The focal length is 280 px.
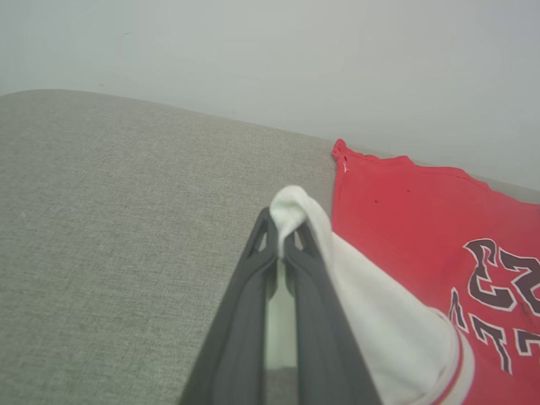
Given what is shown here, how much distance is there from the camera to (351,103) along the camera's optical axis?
56.3 cm

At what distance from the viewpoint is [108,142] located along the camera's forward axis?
12.03 inches

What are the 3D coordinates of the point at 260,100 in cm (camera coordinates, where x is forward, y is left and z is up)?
(57.4, 1.9, 21.3)

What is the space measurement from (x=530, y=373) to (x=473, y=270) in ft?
0.295

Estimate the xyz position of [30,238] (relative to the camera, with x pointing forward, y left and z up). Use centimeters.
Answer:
(20.2, 16.8, -2.5)

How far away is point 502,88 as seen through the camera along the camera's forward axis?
516 millimetres

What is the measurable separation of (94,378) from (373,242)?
218 mm

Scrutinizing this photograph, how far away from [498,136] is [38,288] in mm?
809

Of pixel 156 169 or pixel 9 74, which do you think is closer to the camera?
pixel 156 169

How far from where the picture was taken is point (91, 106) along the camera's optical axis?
370 millimetres

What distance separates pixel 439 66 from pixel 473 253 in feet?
1.387

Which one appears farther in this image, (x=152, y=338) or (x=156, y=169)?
(x=156, y=169)

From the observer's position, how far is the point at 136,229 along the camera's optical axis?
0.723 feet

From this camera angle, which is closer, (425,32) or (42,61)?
(425,32)

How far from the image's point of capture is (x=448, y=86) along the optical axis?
524 mm

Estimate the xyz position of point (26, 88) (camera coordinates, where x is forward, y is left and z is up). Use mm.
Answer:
(599, 520, 244)

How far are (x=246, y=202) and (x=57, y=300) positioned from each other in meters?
0.151

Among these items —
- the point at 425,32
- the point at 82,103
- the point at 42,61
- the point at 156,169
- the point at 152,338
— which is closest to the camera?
the point at 152,338

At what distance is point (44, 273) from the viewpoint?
0.607 ft

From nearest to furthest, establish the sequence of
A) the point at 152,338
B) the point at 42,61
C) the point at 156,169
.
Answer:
the point at 152,338, the point at 156,169, the point at 42,61

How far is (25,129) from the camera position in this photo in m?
0.303

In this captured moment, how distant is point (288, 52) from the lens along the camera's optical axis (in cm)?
51.1

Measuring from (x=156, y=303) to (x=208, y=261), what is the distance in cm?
4.3
